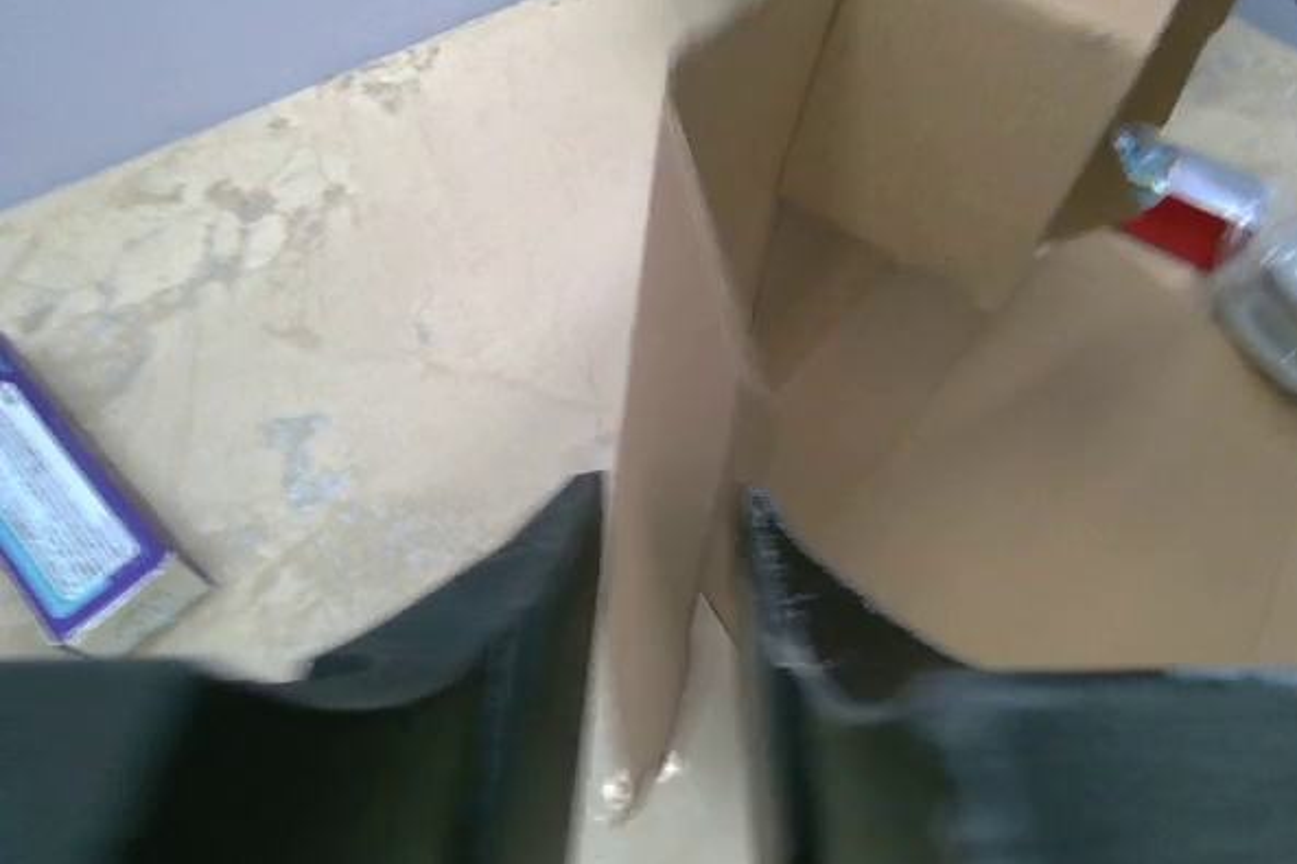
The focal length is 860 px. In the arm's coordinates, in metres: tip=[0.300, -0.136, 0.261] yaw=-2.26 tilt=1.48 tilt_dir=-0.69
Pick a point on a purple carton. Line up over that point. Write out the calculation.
Purple carton: pixel (99, 571)
Spot straight below the gripper: (683, 778)
Error right in the picture ≈ -0.237 m
Error up in the picture ≈ 0.068 m
Picture right, in the arm's axes = (cos(yaw), sin(yaw)) = (cos(-2.26), sin(-2.26)) = (-0.636, -0.772)
Picture up, in the arm's axes = (-sin(yaw), cos(yaw)) = (0.772, -0.636)
Move = error right × picture right + error up × picture up = -0.237 × (-0.636, -0.772) + 0.068 × (0.772, -0.636) = (0.203, 0.140) m
New position = tip + move = (0.300, -0.136) + (0.203, 0.140) = (0.503, 0.004) m
Distance to move = √(0.203² + 0.140²) = 0.247 m
Lined up before moving (within 0.02 m)? 0.247 ≥ 0.02, so no
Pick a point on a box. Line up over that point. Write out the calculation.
Box: pixel (1018, 436)
Spot straight below the gripper: (683, 778)
Error right in the picture ≈ 0.173 m
Error up in the picture ≈ 0.162 m
Picture right, in the arm's axes = (cos(yaw), sin(yaw)) = (cos(-2.26), sin(-2.26)) = (-0.636, -0.772)
Picture up, in the arm's axes = (-sin(yaw), cos(yaw)) = (0.772, -0.636)
Move = error right × picture right + error up × picture up = 0.173 × (-0.636, -0.772) + 0.162 × (0.772, -0.636) = (0.015, -0.237) m
New position = tip + move = (0.300, -0.136) + (0.015, -0.237) = (0.315, -0.373) m
Distance to move = √(0.015² + (-0.237)²) = 0.237 m
Lined up before moving (within 0.02 m)? 0.237 ≥ 0.02, so no
